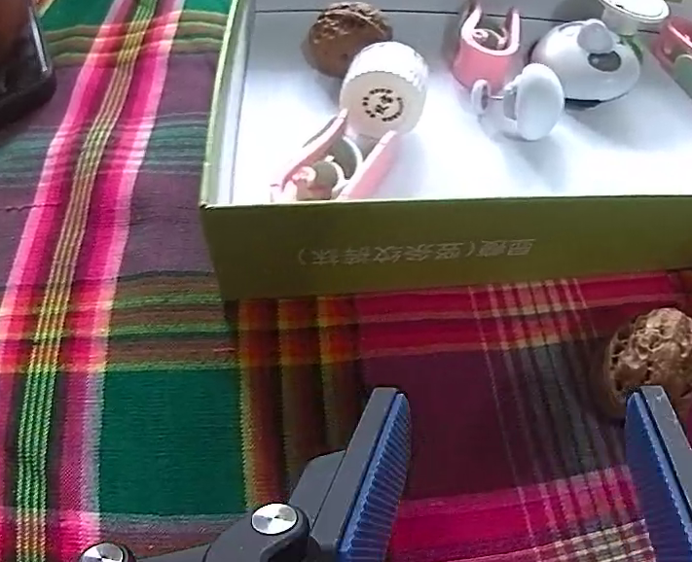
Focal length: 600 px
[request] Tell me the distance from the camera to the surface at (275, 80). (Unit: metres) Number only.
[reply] 0.209
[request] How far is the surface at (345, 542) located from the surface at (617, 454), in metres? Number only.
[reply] 0.086
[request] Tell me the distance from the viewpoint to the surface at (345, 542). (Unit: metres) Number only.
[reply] 0.080
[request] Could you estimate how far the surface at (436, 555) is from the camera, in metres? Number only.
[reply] 0.122
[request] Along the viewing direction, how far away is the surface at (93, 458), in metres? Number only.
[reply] 0.134
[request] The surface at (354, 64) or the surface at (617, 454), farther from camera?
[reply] surface at (354, 64)
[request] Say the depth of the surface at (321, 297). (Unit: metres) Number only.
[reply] 0.158
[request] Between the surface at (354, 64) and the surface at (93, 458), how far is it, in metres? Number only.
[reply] 0.136
